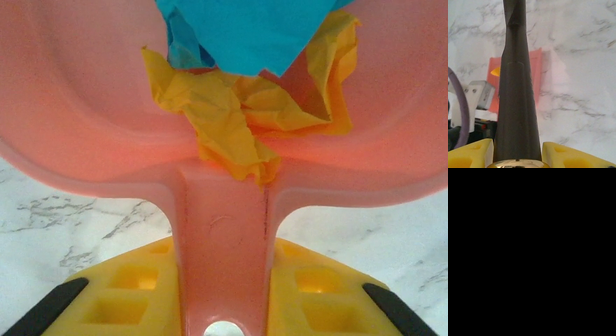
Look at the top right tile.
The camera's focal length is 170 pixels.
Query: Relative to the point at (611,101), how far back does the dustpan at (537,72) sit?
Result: Roughly 0.072 m farther from the camera.
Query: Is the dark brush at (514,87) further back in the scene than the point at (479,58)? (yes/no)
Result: No
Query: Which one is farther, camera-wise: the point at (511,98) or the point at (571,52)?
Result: I'd go with the point at (571,52).
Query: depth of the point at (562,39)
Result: Around 0.301 m.
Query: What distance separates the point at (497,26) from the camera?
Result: 0.394 m.
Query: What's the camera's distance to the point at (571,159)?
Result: It's about 0.071 m away.
